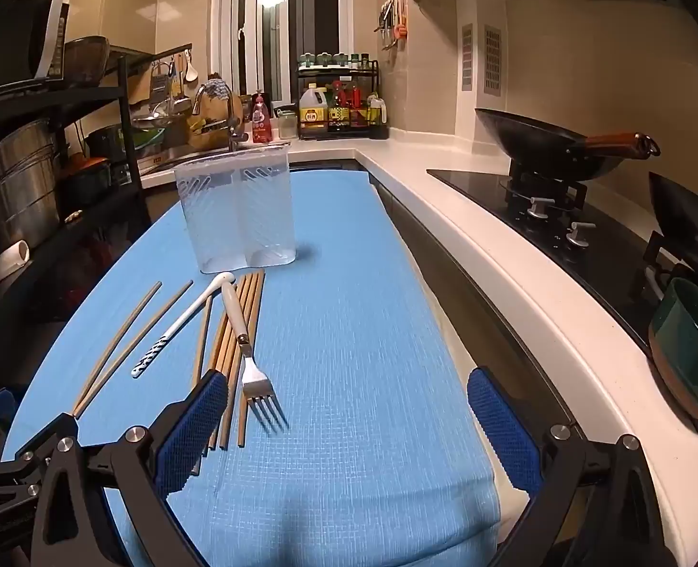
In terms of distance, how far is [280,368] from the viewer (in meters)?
0.245

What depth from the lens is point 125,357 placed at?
0.798 feet

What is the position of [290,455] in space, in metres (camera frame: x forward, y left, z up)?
(0.178, 0.041, -0.120)

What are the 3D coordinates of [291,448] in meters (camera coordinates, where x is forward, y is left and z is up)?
(0.182, 0.041, -0.117)

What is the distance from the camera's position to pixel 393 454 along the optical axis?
0.178 metres

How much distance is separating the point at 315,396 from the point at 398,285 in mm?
177

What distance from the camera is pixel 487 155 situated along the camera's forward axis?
0.971 meters

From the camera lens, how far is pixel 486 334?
313 mm

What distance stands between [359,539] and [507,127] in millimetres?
588

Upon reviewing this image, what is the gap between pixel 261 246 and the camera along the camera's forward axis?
37.7cm

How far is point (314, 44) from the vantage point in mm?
1191

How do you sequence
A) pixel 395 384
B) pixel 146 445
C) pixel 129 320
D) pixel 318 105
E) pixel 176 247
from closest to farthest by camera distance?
pixel 146 445, pixel 395 384, pixel 129 320, pixel 176 247, pixel 318 105

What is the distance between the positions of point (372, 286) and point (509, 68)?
3.581ft

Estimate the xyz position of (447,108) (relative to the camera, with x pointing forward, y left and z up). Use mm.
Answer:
(993, -400, 712)

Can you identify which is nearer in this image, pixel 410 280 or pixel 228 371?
pixel 228 371

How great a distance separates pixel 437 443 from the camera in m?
0.183

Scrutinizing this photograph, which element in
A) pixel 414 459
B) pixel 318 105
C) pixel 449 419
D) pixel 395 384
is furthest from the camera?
pixel 318 105

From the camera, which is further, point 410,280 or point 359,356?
point 410,280

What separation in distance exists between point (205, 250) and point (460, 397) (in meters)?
0.353

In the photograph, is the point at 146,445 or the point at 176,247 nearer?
the point at 146,445

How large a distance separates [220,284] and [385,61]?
1315 mm

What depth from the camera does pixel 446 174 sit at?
23.77 inches

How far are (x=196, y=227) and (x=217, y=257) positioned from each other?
0.051 meters
